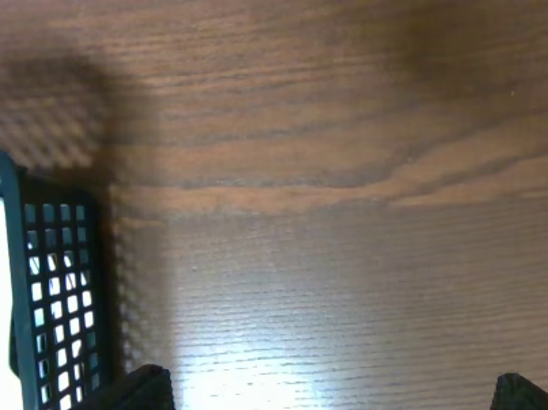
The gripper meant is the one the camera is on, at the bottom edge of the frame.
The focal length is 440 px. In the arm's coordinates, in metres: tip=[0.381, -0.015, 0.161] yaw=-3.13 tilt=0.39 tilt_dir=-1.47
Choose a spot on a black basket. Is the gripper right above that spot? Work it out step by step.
Black basket: at (75, 337)
Spot straight below the gripper: (340, 290)
Error right in the image: about -0.140 m
Error up in the image: about -0.022 m
Image right, in the arm's axes = (cos(yaw), sin(yaw)) = (cos(-3.13), sin(-3.13)) = (-1.000, -0.012)
Image up, in the arm's axes = (-sin(yaw), cos(yaw)) = (0.012, -1.000)
Move = error right * image right + error up * image up = -0.140 * (-1.000, -0.012) + (-0.022) * (0.012, -1.000) = (0.140, 0.024) m
Goal = tip + move = (0.381, -0.015) + (0.140, 0.024) = (0.521, 0.009) m
Distance to move = sqrt(0.140^2 + 0.024^2) = 0.142 m
Lined up (within 0.02 m)? 0.142 >= 0.02, so no
